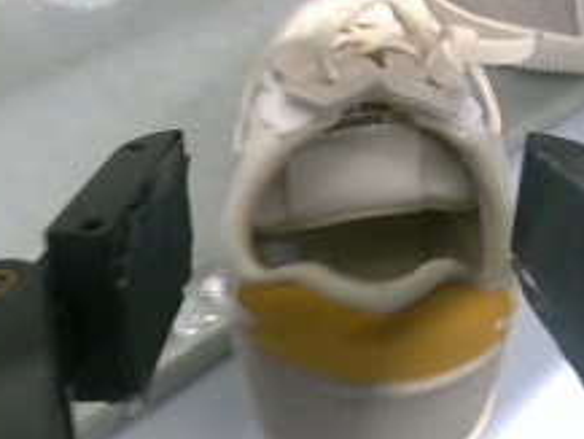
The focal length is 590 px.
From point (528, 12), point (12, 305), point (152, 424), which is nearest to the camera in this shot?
point (12, 305)

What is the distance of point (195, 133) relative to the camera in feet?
0.686

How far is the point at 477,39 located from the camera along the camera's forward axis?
0.208m

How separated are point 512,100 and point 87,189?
0.180 m

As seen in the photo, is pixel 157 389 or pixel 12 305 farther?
pixel 157 389

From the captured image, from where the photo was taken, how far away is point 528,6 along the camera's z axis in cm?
20.6

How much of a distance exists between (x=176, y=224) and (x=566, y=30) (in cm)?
17.5

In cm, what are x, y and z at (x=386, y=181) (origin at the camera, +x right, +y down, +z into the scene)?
(1.8, -0.7, 11.1)

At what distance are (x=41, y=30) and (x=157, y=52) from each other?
46mm

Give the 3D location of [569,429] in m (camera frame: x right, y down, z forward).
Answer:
(0.081, 0.061, 0.170)

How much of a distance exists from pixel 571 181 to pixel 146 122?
0.159 meters

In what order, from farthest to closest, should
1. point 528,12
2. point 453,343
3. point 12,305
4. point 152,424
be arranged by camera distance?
point 528,12 → point 152,424 → point 453,343 → point 12,305

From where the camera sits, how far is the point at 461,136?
105 mm

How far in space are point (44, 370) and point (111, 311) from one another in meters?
0.017

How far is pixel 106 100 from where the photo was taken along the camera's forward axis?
0.214 m

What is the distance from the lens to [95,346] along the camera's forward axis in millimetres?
81

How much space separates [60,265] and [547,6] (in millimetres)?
195

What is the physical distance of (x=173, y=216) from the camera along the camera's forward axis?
3.81 inches

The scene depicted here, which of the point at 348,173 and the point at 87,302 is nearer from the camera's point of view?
the point at 87,302

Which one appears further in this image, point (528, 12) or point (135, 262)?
point (528, 12)

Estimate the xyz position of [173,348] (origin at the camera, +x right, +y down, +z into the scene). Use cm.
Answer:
(-3.4, 3.7, 17.5)

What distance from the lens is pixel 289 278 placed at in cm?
9.7

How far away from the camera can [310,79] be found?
0.107 metres
